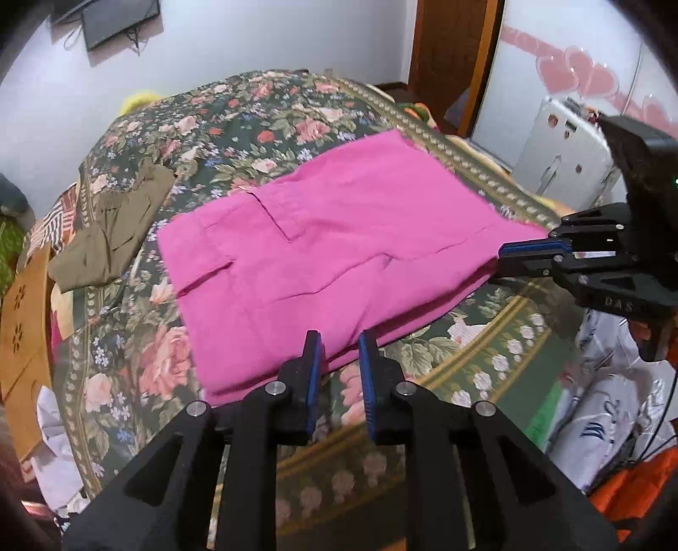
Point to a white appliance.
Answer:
[564, 153]

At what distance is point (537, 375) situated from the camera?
114mm

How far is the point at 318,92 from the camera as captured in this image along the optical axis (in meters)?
0.471

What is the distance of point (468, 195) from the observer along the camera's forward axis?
267 millimetres

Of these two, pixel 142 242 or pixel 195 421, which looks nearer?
pixel 195 421

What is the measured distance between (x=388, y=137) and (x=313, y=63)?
1.622 meters

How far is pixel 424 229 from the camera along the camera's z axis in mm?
217

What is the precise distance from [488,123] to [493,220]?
1.288 m

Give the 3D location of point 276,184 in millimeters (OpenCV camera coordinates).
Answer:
(-70, -97, 269)

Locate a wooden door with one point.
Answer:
[449,55]

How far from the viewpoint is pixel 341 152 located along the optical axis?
301mm

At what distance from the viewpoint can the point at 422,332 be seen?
6.12 inches

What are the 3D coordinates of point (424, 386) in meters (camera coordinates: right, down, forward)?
(0.044, 0.059, 0.122)

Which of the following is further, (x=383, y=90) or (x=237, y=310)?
(x=383, y=90)

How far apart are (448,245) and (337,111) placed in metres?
0.360

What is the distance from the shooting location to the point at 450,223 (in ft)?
0.744

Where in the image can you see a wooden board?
[21, 322]

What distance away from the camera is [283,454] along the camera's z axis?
0.348 ft

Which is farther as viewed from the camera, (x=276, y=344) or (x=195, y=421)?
(x=276, y=344)

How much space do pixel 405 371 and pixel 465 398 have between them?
37 mm

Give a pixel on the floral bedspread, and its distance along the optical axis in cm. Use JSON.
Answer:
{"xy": [263, 110], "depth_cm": 40.5}
